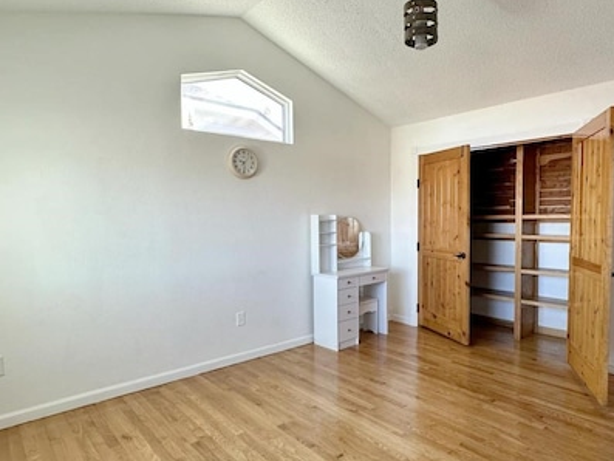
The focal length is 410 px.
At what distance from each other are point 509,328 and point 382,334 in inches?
61.6

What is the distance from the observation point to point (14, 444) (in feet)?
8.93

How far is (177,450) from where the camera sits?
2.48 m

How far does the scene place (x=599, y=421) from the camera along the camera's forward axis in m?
2.33

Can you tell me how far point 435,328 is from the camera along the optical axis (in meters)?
4.43

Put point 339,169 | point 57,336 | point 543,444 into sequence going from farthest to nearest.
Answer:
point 339,169
point 57,336
point 543,444

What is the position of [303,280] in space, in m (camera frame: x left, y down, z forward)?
(-0.01, 0.52, 4.30)

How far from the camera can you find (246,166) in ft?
12.6

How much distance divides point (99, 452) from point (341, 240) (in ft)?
8.95

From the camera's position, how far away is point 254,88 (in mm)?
4024

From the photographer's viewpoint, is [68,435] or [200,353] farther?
[200,353]

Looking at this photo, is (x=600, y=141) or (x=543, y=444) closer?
(x=543, y=444)

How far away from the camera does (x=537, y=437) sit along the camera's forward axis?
7.31 feet

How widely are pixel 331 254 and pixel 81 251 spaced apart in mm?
2190

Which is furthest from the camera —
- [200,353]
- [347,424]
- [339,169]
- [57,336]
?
[339,169]

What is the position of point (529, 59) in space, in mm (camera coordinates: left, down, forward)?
(-1782, -1360, 3052)

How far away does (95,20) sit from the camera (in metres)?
3.19

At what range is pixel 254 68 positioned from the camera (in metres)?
3.92

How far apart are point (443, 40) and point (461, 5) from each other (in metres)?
0.40

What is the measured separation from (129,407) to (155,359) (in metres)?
0.43

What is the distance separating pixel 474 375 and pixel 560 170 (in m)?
2.44

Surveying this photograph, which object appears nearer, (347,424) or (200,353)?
(347,424)

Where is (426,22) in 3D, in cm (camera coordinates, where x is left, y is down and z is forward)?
(-63, -107, 207)
